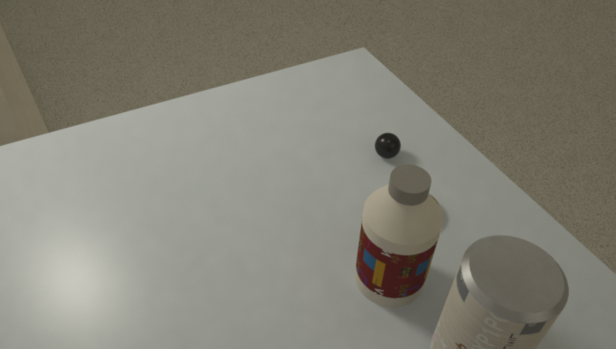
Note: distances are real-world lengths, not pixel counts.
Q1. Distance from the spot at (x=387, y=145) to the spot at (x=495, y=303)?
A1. 27.2 centimeters

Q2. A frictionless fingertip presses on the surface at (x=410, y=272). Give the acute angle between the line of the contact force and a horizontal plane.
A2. 0 degrees

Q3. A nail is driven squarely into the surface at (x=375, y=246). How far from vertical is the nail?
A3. 90 degrees

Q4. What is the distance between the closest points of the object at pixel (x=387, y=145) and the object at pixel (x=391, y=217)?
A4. 11.8 centimeters

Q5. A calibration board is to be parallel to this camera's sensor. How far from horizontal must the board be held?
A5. 45 degrees

